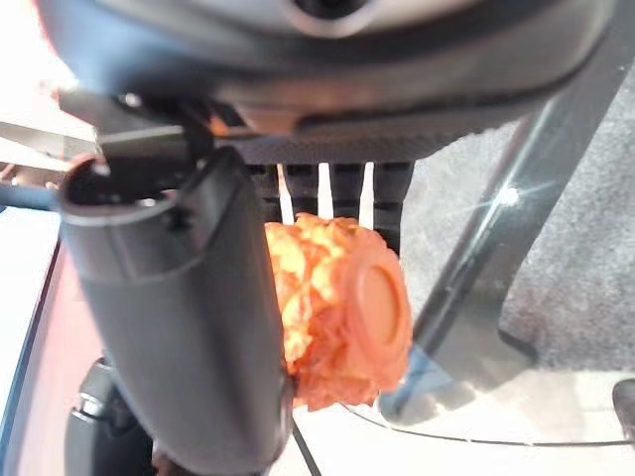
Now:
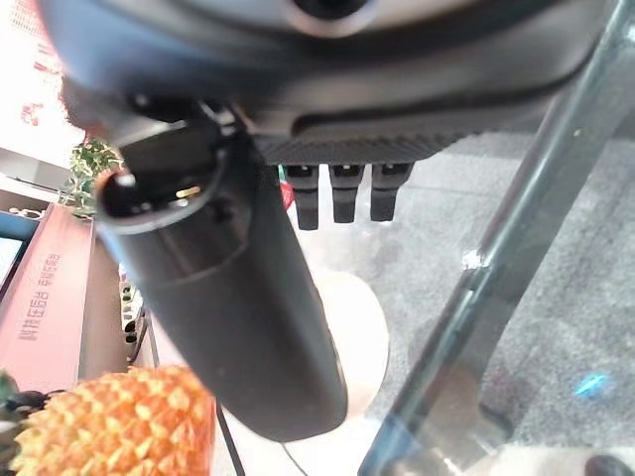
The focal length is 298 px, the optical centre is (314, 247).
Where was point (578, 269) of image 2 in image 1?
[620, 187]
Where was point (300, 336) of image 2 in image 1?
on the gripper
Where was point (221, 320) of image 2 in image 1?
on the gripper
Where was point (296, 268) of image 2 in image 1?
on the gripper
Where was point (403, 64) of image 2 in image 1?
on the gripper
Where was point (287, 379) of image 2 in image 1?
on the gripper
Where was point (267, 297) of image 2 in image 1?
on the gripper
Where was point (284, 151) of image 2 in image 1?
on the gripper
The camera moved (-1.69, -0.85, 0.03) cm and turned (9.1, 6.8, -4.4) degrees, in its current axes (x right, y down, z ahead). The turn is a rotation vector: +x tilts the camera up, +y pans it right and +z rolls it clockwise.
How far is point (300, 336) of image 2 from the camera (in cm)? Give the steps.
In image 1: it moves with the camera, so can't triangulate
Depth by eye ≈ 7.3 cm
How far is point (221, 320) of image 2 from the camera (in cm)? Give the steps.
In image 1: it moves with the camera, so can't triangulate
Depth by eye ≈ 6.0 cm
